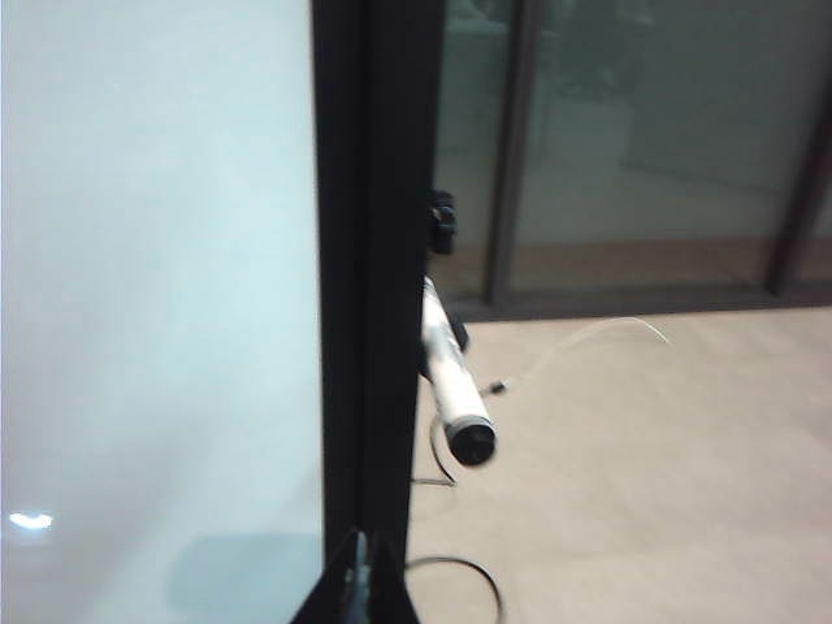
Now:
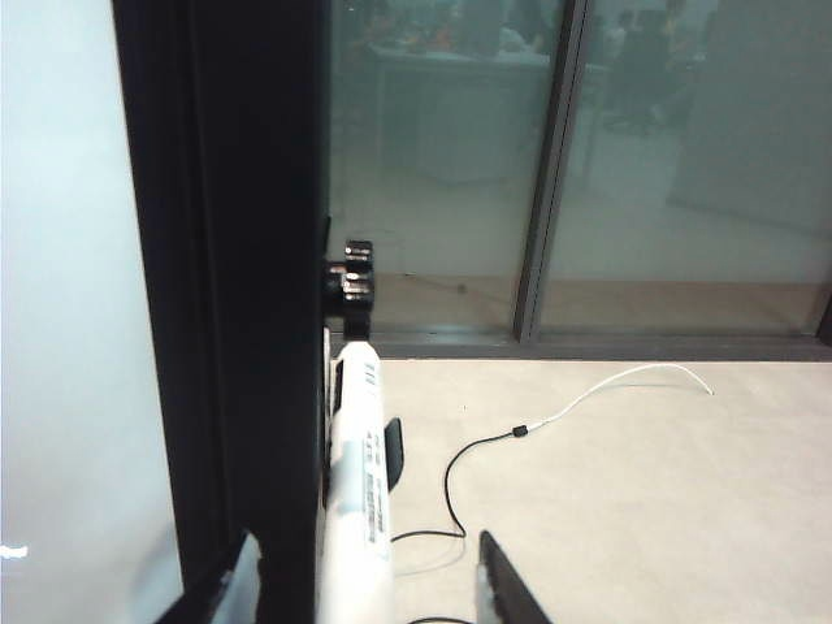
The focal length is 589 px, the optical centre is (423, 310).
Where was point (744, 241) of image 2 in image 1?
[695, 200]
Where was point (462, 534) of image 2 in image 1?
[451, 484]
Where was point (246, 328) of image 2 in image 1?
[386, 239]
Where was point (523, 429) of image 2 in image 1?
[499, 386]
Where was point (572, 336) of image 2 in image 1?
[540, 298]
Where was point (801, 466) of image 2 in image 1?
[753, 404]
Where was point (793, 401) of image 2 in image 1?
[744, 346]
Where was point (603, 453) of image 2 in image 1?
[574, 403]
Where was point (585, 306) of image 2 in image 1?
[551, 268]
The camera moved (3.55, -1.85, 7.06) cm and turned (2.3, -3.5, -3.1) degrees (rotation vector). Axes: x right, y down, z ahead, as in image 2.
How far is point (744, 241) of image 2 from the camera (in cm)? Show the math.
In image 1: (695, 200)
Lens distortion: small
Without the rotation = (695, 200) rotated by (-2.3, 3.5, 3.1) degrees = (743, 237)
Shift in y = 237 − 241 = -4 px, too small to triangulate
Estimated depth ≈ 178.6 cm
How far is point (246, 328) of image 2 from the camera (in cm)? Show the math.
In image 1: (386, 239)
Lens distortion: small
Without the rotation = (386, 239) rotated by (-2.3, 3.5, 3.1) degrees = (425, 262)
Shift in x = 425 − 246 = 179 px
Pixels from centre = 425 − 423 = 2 px
Depth = (focal length × move right − pixels from centre × move ahead) ÷ shift = (589 × 3.55 − 2 × 7.06) ÷ 179 = (2090.95 − 14.12) ÷ 179 = 2076.83 ÷ 179 = 11.6 cm
